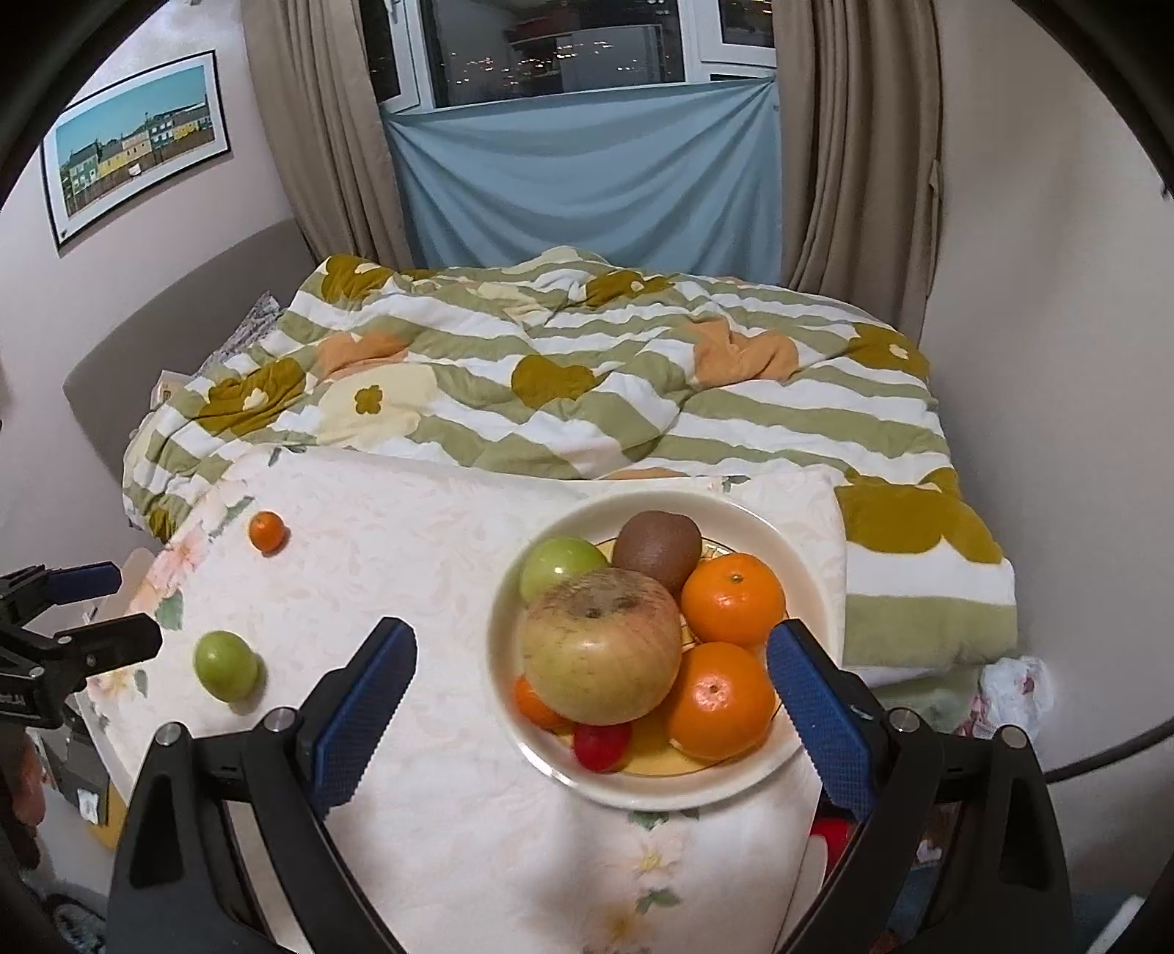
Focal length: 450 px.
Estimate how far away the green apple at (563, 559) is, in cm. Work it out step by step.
Actual size ~ 4.7 cm
Endpoints: (518, 582), (592, 545)
Size in pixels = sqrt((592 - 518)**2 + (582 - 545)**2) = 83 px
Distance = focal length * actual size / size in pixels = 450 * 4.7 / 83 = 25.5 cm
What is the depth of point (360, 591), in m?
0.305
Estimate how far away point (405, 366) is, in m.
0.810
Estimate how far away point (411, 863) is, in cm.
17.4
